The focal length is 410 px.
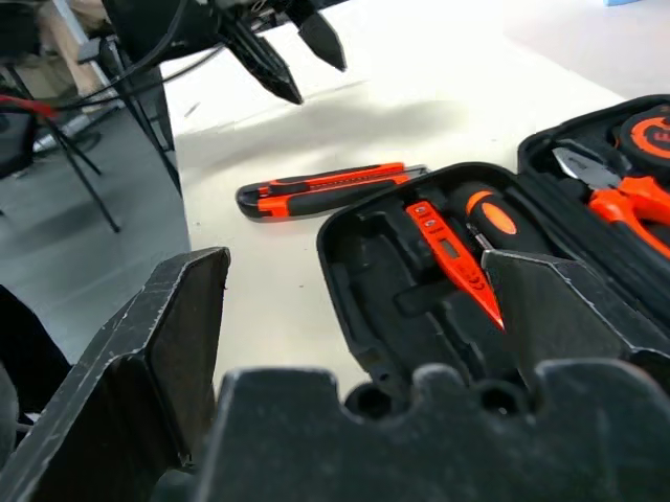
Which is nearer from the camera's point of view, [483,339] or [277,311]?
[483,339]

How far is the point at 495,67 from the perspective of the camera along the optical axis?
41.7cm

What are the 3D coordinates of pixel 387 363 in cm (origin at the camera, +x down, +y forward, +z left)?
(5.6, 20.1, -2.8)

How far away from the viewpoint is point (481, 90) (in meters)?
0.39

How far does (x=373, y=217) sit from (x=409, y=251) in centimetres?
3.8

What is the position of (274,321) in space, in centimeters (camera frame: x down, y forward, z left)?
(4.5, 25.8, 3.5)

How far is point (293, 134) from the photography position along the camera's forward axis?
40.2 centimetres

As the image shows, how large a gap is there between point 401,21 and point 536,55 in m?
0.21

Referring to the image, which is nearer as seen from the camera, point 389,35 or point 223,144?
point 223,144

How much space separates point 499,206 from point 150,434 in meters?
0.24

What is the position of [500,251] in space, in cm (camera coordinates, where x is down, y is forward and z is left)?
(0.1, 10.0, -4.1)

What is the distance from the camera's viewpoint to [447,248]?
0.799ft

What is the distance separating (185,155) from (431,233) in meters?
0.28

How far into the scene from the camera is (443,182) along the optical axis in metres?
0.28

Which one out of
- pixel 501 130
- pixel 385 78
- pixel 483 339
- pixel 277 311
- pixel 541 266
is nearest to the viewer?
pixel 541 266

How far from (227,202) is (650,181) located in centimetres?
29.3

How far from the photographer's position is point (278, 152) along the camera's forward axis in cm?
38.6

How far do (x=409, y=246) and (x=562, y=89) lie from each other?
0.23 m

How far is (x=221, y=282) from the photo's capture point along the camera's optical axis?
98 mm

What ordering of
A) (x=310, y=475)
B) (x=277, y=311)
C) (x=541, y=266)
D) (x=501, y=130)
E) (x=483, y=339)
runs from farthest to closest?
(x=501, y=130) > (x=277, y=311) > (x=483, y=339) > (x=541, y=266) > (x=310, y=475)

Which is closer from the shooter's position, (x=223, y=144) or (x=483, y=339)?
(x=483, y=339)

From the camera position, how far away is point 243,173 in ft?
1.23

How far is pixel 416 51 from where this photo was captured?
48.2cm
